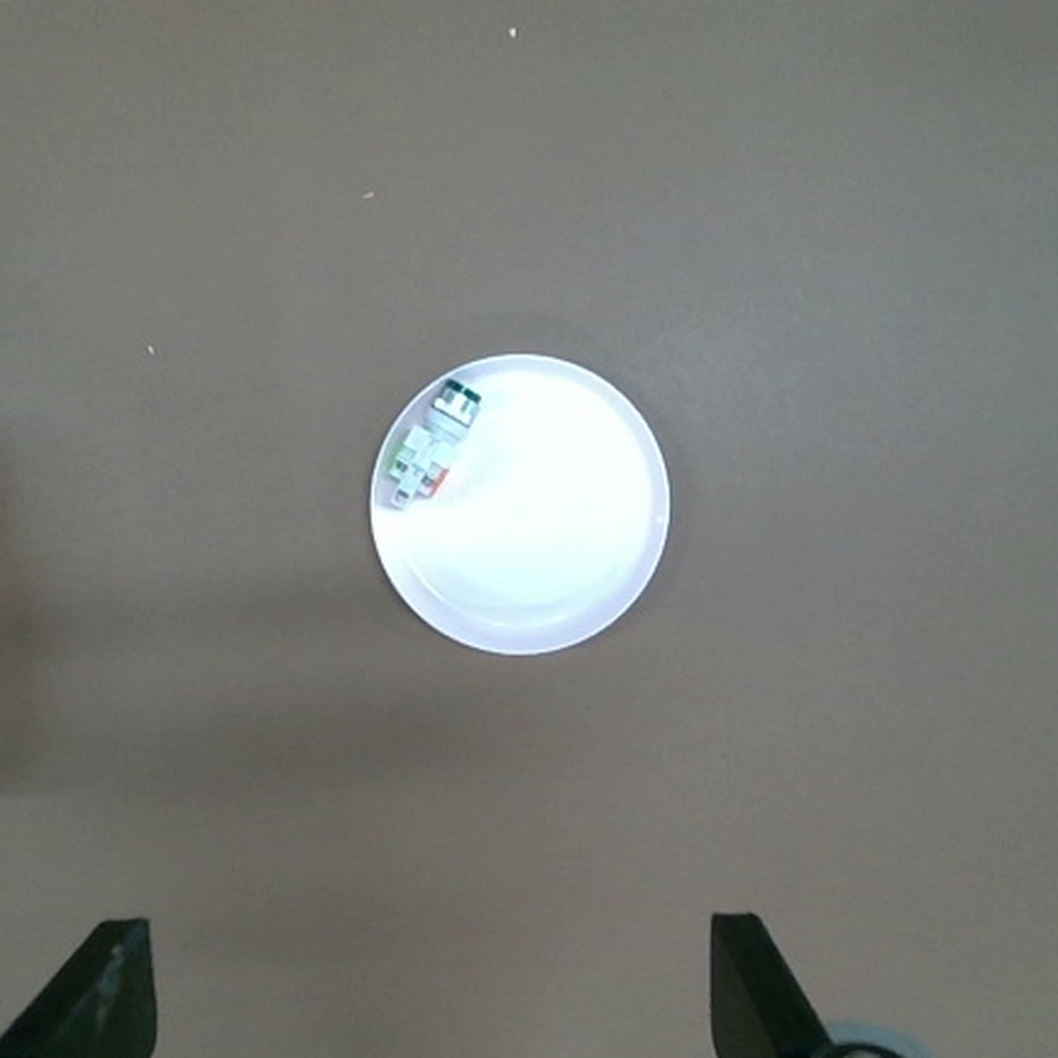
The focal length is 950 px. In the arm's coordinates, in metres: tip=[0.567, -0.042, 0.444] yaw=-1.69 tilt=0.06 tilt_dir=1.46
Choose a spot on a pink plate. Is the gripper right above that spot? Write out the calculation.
Pink plate: pixel (550, 526)
Spot straight below the gripper: (511, 601)
Error right in the picture ≈ 0.026 m
Error up in the picture ≈ 0.047 m
Picture right, in the arm's axes = (cos(yaw), sin(yaw)) = (cos(-1.69), sin(-1.69)) = (-0.119, -0.993)
Picture up, in the arm's axes = (-sin(yaw), cos(yaw)) = (0.993, -0.119)
Move = error right * picture right + error up * picture up = 0.026 * (-0.119, -0.993) + 0.047 * (0.993, -0.119) = (0.044, -0.031) m
New position = tip + move = (0.567, -0.042) + (0.044, -0.031) = (0.611, -0.073) m
Distance to move = sqrt(0.044^2 + (-0.031)^2) = 0.054 m
Lined up (within 0.02 m)? 0.054 >= 0.02, so no
